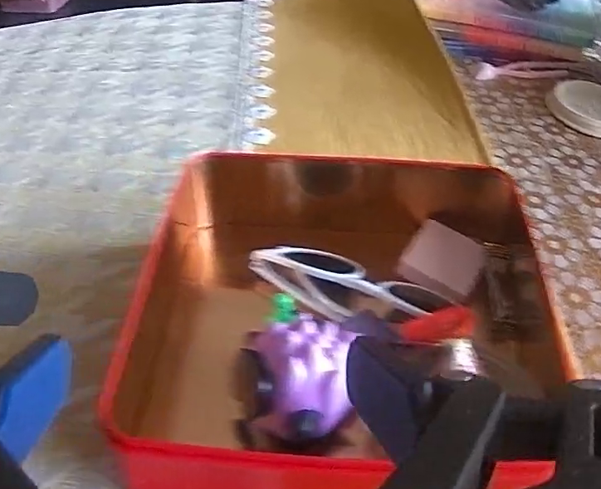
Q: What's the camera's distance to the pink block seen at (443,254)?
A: 0.338 m
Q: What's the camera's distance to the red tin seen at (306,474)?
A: 0.203 m
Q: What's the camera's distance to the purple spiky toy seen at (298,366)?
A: 0.243 m
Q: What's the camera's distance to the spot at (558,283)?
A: 0.354 m
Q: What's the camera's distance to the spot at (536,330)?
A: 0.274 m
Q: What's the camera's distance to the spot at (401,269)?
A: 0.335 m
